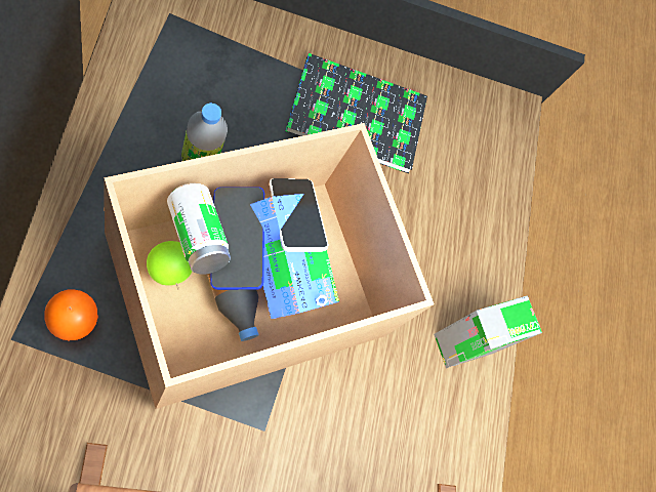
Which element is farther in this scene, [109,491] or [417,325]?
[417,325]

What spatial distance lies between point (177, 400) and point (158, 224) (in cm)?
29.5

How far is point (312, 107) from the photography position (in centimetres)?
142.5

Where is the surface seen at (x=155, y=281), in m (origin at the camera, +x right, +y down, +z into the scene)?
(-0.280, 0.057, 1.260)

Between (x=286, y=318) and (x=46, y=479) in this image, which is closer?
(x=46, y=479)

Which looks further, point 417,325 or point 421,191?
point 421,191

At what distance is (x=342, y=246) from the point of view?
1368 millimetres

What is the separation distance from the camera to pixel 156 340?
3.330ft

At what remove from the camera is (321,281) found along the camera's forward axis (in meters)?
1.186

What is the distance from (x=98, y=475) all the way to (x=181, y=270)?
1.067 ft

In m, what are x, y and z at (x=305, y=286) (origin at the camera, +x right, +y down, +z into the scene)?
(-0.033, 0.060, 1.156)

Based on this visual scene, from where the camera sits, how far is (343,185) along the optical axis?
1316 millimetres

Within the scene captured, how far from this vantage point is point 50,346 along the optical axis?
1.188 meters

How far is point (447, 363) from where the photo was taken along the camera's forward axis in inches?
52.70

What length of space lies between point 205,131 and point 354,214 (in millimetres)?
282

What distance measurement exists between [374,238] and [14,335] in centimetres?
57.5

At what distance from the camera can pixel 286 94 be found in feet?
4.722
